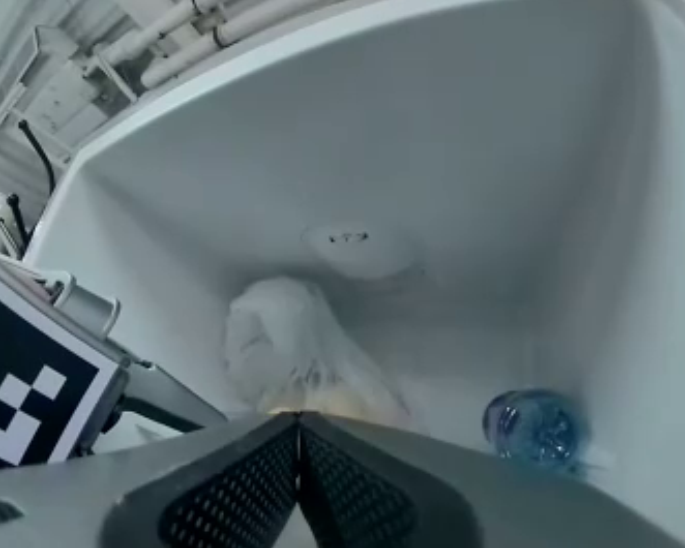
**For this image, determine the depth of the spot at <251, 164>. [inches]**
The distance between the lens and the spot at <251, 164> is 8.8 in.

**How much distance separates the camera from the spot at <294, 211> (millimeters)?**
The spot at <294, 211> appears at a camera distance of 275 mm.

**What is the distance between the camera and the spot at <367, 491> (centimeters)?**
The estimated depth of the spot at <367, 491> from the camera is 7.8 cm.

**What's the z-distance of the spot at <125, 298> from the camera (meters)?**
From where the picture was taken, the spot at <125, 298> is about 0.270 m away.

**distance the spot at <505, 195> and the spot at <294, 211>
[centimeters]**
In the real scene, the spot at <505, 195> and the spot at <294, 211> are separated by 17.5 cm, point to point.

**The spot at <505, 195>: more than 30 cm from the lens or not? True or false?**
False

